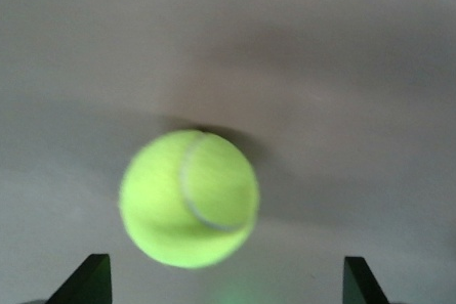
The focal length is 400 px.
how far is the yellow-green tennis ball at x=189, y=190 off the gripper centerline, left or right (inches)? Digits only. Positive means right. -0.8
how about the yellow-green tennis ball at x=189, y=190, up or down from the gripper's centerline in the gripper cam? up
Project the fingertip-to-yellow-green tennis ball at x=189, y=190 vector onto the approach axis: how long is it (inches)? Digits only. 0.8
